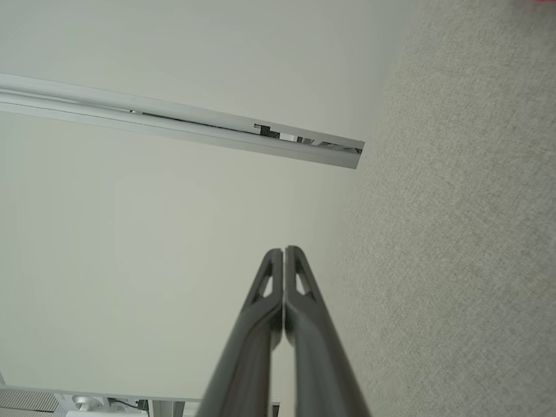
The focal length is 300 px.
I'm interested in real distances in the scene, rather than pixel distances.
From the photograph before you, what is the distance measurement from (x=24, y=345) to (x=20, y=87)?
0.72m

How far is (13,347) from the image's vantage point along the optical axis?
848 mm

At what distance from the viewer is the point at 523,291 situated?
0.437 feet

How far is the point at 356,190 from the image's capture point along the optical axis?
37.7 cm

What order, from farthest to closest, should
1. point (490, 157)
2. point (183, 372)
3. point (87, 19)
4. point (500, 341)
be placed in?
1. point (183, 372)
2. point (87, 19)
3. point (490, 157)
4. point (500, 341)

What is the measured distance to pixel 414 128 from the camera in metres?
0.26

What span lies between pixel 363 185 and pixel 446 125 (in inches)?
5.63

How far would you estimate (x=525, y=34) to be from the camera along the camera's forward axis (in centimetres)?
16.1

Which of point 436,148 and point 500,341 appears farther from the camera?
point 436,148

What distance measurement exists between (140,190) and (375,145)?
1.832ft

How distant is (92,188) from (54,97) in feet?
0.64

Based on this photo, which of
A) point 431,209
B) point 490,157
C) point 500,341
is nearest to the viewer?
point 500,341

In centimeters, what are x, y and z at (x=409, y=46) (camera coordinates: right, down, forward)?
(12.9, -15.8, 30.4)

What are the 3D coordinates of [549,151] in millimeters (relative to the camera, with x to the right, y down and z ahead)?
(124, -26, 135)

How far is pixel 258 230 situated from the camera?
0.76 m

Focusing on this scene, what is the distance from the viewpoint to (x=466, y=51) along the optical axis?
20.8 centimetres

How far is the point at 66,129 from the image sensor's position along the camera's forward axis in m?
0.64

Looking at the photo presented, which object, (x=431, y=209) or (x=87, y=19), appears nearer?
(x=431, y=209)

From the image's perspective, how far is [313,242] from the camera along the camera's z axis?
780 mm

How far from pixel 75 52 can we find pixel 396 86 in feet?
1.96

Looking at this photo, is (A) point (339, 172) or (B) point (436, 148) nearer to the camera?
(B) point (436, 148)

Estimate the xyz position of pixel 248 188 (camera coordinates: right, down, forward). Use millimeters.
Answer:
(-70, -47, 720)

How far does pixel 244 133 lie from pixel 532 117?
0.57 metres
